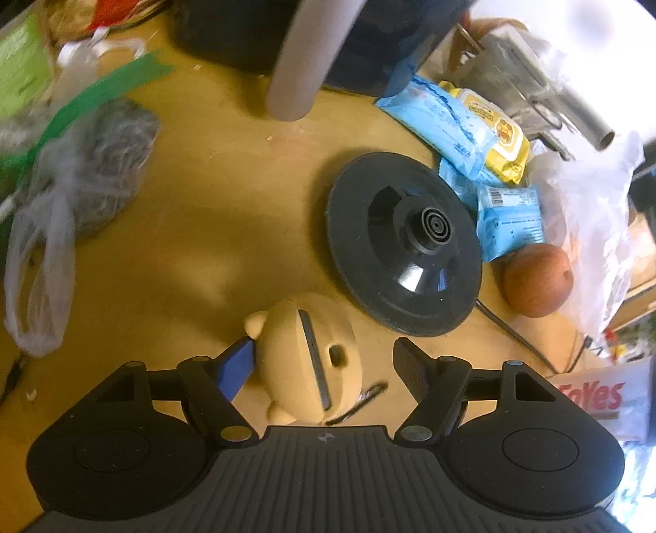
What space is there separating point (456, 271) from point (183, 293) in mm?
200

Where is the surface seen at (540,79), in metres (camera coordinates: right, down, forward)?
(0.229, -0.207, 0.212)

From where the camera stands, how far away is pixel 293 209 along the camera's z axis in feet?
0.683

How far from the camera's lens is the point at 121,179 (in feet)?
0.514

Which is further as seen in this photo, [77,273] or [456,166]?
[456,166]

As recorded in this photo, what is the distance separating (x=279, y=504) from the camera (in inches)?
1.57

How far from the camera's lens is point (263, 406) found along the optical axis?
16.6cm

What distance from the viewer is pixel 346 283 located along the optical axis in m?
0.192

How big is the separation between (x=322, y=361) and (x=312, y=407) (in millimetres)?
24

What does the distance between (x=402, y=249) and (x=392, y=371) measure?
86mm

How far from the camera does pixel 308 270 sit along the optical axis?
0.658 feet

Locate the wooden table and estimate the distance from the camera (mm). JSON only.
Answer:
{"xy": [185, 246], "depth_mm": 173}

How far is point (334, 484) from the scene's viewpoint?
0.148ft

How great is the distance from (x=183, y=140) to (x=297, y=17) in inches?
4.63

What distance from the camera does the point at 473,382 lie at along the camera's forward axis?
0.087m

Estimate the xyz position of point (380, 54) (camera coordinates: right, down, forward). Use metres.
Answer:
(0.047, -0.186, 0.207)

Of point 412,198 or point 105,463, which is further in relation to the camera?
point 412,198

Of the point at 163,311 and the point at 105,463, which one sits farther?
the point at 163,311
